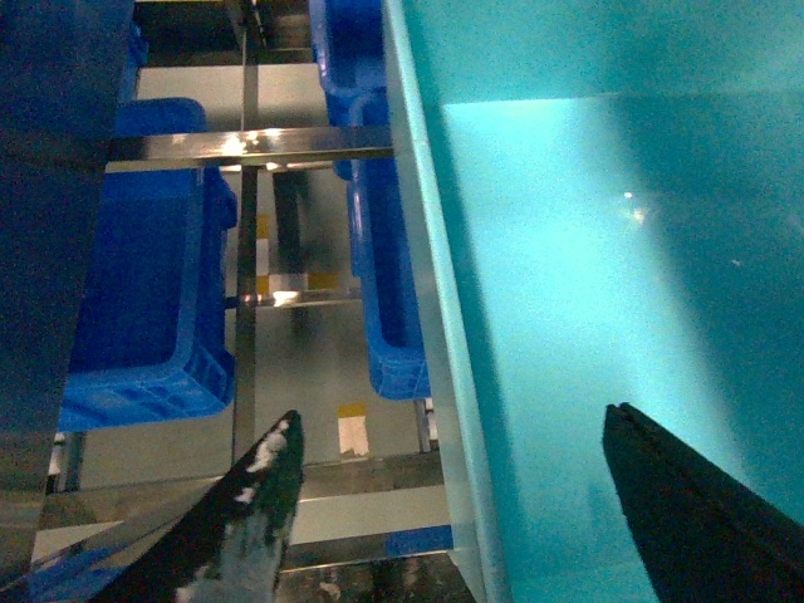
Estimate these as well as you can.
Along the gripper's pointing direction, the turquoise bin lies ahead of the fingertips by 17.3cm.
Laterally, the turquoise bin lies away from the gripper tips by 8.3cm right.
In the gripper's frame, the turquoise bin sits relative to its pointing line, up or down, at 1.2cm up.
